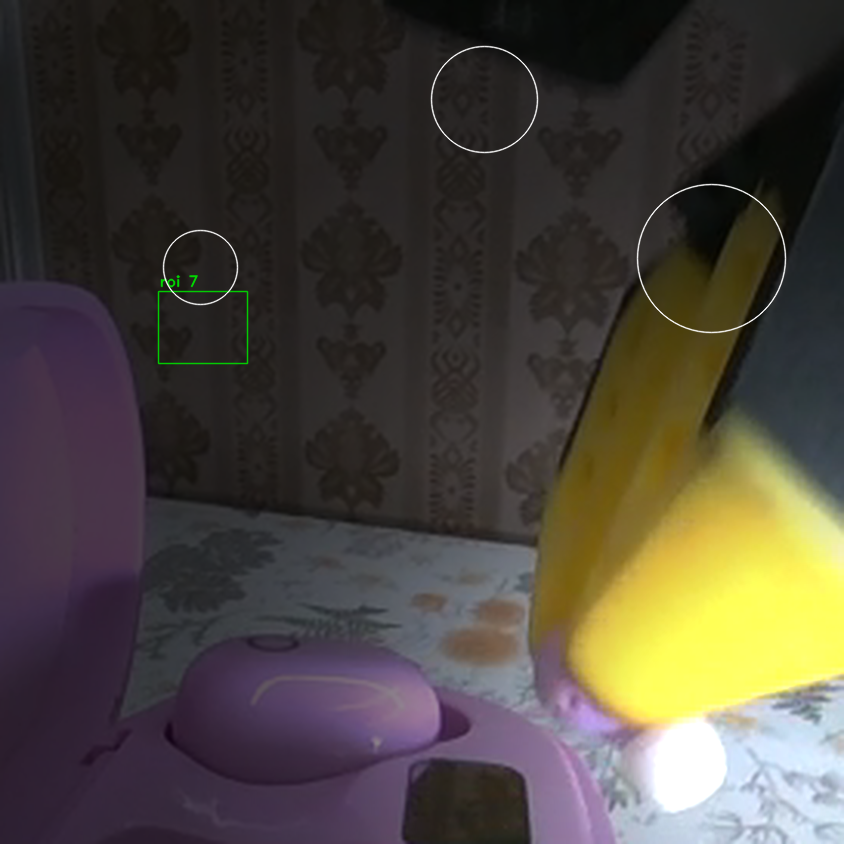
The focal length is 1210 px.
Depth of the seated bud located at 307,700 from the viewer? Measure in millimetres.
Approx. 90 mm
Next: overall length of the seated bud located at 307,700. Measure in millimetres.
Approx. 21 mm
